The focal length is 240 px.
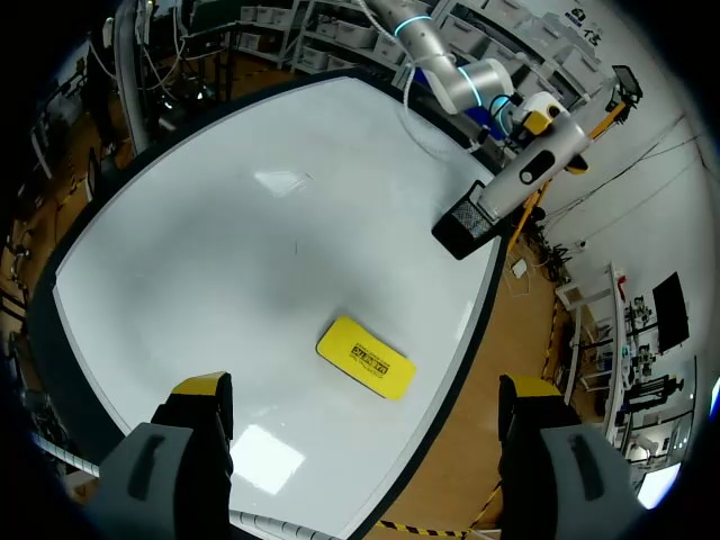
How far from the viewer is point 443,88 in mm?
346

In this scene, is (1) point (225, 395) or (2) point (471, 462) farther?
(2) point (471, 462)

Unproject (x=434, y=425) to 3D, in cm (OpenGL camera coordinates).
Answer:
(9.2, -20.2, -26.3)

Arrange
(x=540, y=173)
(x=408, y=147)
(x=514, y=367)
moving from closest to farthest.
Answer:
(x=540, y=173) → (x=408, y=147) → (x=514, y=367)

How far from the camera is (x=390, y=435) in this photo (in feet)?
0.778

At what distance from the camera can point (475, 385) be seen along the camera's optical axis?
46.99 inches

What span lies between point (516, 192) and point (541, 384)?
25.1 cm

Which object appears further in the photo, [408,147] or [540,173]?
[408,147]

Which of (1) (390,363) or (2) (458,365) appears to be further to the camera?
(2) (458,365)

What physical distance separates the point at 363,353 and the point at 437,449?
1190 mm

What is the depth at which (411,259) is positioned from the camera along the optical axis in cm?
34.1

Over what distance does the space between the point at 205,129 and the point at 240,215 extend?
0.233m

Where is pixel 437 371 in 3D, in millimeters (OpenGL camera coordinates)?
(95, -129, -289)

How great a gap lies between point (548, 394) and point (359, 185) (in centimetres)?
36.3

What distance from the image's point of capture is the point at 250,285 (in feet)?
0.819

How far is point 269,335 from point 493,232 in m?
0.318

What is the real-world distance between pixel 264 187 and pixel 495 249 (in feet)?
1.418

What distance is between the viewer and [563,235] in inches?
75.91

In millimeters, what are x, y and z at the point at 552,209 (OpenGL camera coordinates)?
(1946, 684, -1833)

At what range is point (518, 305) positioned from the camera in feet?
5.084

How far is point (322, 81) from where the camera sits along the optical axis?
472mm

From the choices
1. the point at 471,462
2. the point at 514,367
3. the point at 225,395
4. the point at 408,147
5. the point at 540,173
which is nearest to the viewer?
the point at 225,395

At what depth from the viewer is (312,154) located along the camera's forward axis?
0.353m
